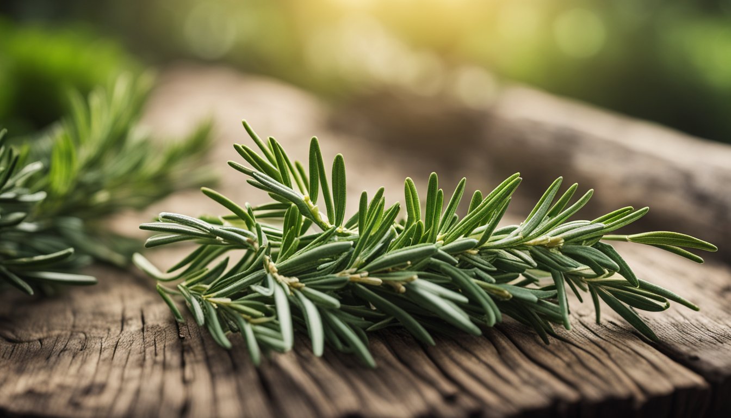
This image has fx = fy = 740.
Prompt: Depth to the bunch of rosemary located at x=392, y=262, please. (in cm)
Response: About 17.4 centimeters

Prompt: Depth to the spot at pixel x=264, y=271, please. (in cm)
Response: About 18.4 centimeters

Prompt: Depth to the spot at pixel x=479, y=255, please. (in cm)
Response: About 19.2 centimeters

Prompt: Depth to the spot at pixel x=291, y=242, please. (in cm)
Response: About 18.5 centimeters

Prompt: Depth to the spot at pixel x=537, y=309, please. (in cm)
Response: About 19.0 centimeters

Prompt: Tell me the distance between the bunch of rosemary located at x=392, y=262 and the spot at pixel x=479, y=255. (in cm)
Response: About 2.9 centimeters

